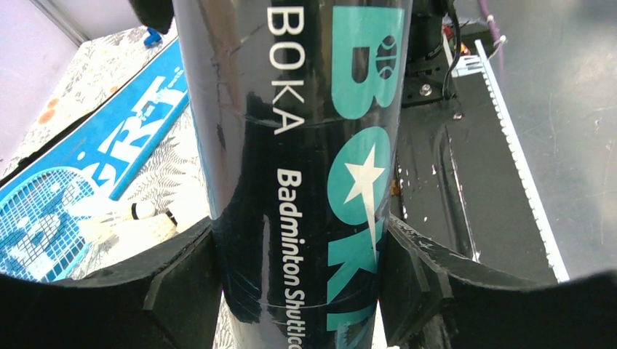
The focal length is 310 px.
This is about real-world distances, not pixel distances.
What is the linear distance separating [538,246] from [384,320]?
0.239 meters

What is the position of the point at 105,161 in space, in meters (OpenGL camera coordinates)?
(-0.332, 0.027, -0.501)

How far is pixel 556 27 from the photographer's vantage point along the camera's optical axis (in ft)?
1.301

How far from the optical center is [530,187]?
309 millimetres

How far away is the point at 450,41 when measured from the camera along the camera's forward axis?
0.438m

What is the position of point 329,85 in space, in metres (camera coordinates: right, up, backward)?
(0.004, 0.020, -0.068)

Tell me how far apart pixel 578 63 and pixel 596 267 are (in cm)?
24.4

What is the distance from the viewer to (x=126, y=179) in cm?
46.8

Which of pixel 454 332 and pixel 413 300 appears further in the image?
pixel 413 300

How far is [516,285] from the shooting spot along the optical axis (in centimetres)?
6.2

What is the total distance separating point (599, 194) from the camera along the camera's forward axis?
288 millimetres

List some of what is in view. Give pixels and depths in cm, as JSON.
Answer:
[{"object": "tube", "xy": [305, 145], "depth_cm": 7.3}]

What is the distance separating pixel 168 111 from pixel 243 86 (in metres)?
0.500

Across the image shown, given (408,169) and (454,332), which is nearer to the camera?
(454,332)

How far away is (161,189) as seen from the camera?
450 mm

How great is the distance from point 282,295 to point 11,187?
654mm

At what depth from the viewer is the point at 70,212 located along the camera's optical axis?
1.506 feet

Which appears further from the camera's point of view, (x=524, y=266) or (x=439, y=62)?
(x=439, y=62)
